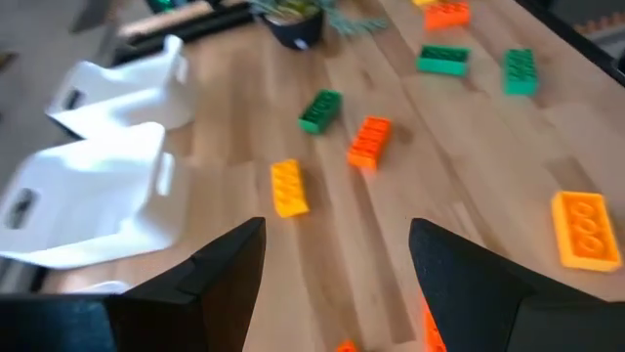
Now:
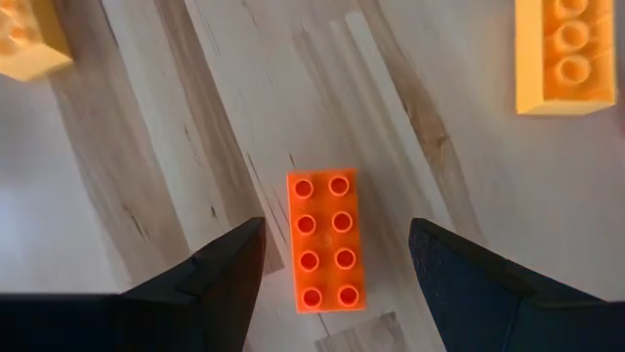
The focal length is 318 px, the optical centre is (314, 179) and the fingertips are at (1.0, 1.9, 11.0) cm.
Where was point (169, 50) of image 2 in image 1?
[358, 212]
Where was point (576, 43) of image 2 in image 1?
[590, 230]
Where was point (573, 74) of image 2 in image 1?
[592, 246]
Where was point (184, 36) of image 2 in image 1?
[365, 206]
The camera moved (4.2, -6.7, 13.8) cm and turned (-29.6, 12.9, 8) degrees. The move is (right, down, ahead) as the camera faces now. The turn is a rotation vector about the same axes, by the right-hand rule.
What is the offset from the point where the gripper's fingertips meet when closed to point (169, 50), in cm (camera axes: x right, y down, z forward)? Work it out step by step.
In image 1: (358, 212)
Lens distortion: small
With the camera's turn undone = (358, 212) rotated by (29.6, -12.9, -8) degrees = (277, 38)
Shift in x = 277 - 169 = 108 px
Pixels from centre = 277 - 314 = -37 px
Depth = (focal length * move right - pixels from centre * move ahead) / shift = (318 * 4.2 - (-37) * 13.8) / 108 = (1335.6 - (-510.6)) / 108 = 1846.2 / 108 = 17.1 cm
Right of the camera = (x - centre x) * depth / focal length = (169 - 314) * 17.1 / 318 = -7.8 cm
Down from the camera = (y - centre y) * depth / focal length = (50 - 179) * 17.1 / 318 = -6.9 cm
Offset = (right, down, depth) - fingertips = (-7.8, -6.9, 17.1) - (1.0, 1.9, 11.0) = (-8.8, -8.8, 6.1) cm
If I closed now, would that point be between the fingertips? no
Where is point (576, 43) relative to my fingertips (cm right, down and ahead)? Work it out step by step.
In image 1: (590, 230)
Lens distortion: small
With the camera's turn undone = (590, 230) rotated by (29.6, -12.9, -8) degrees = (491, 32)
Shift in x = 491 - 576 = -85 px
Pixels from centre = 491 - 314 = 177 px
Depth = (focal length * move right - pixels from centre * move ahead) / shift = (318 * 4.2 - 177 * 13.8) / (-85) = (1335.6 - 2442.6) / (-85) = -1107 / (-85) = 13.0 cm
Right of the camera ≈ 10.9 cm
Down from the camera ≈ -5.6 cm
Offset = (right, down, depth) - fingertips = (10.9, -5.6, 13.0) - (1.0, 1.9, 11.0) = (9.9, -7.5, 2.0) cm
If I closed now, would that point be between the fingertips? no
